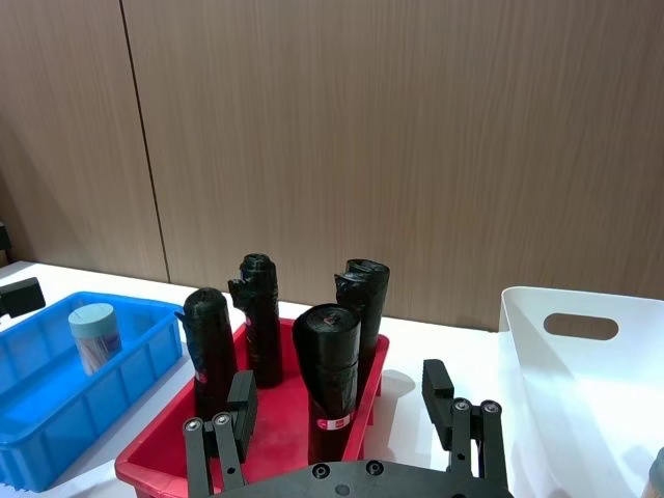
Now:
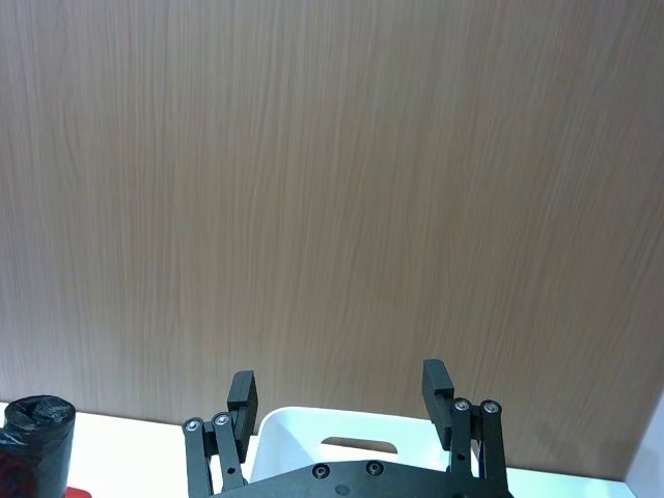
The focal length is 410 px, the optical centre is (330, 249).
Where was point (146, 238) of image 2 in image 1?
[393, 164]
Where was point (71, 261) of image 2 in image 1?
[333, 187]
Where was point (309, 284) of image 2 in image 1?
[529, 195]
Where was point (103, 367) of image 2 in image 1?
hidden
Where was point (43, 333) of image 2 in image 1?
[308, 244]
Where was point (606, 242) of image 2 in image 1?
out of view
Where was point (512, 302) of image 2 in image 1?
out of view
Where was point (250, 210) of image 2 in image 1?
[480, 134]
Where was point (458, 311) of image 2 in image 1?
out of view
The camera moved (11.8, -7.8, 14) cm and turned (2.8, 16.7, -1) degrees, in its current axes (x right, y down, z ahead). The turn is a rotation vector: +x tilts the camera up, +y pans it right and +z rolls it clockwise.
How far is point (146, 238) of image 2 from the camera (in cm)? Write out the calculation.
Match in image 1: (393, 164)
Lens distortion: small
With the camera's turn undone = (393, 164) rotated by (-2.8, -16.7, 1) degrees = (274, 185)
Parallax in x = 274 − 146 = 128 px
Pixels from centre = 274 − 330 = -56 px
Depth = (focal length × move right − pixels from centre × move ahead) ÷ parallax = (410 × 11.8 − (-56) × 14) ÷ 128 = (4838 − (-784)) ÷ 128 = 5622 ÷ 128 = 43.9 cm
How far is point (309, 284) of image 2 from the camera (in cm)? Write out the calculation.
Match in image 1: (529, 195)
Lens distortion: small
With the camera's turn undone = (529, 195) rotated by (-2.8, -16.7, 1) degrees = (396, 221)
Parallax in x = 396 − 309 = 87 px
Pixels from centre = 396 − 330 = 66 px
Depth = (focal length × move right − pixels from centre × move ahead) ÷ parallax = (410 × 11.8 − 66 × 14) ÷ 87 = (4838 − 924) ÷ 87 = 3914 ÷ 87 = 45.0 cm
